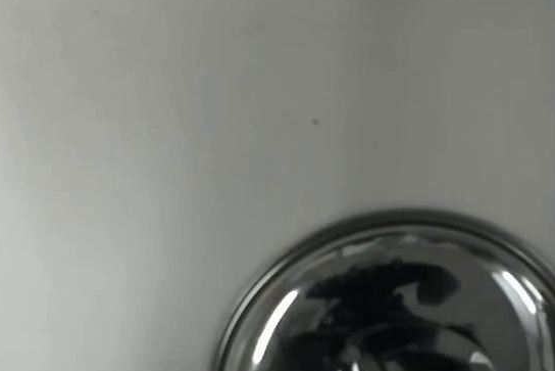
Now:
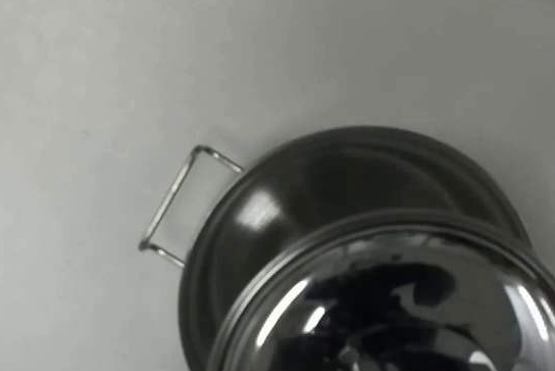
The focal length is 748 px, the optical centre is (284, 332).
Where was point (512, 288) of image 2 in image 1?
moved
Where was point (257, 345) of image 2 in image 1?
moved
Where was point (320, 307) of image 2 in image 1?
moved
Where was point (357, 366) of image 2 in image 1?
moved
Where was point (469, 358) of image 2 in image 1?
moved
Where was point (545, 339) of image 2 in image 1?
moved
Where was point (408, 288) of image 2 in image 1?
moved
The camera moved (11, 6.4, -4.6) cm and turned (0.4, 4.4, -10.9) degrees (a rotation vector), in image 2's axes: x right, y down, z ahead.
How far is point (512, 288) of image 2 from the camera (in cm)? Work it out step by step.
In image 1: it moved, so can't triangulate
Estimated depth ≈ 17.3 cm
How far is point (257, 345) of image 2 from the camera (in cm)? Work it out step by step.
In image 1: it moved, so can't triangulate
Estimated depth ≈ 17.4 cm
